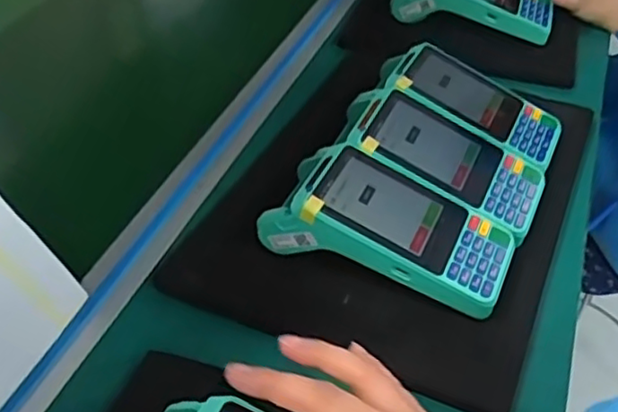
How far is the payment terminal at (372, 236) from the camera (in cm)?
45.6
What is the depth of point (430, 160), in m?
0.493
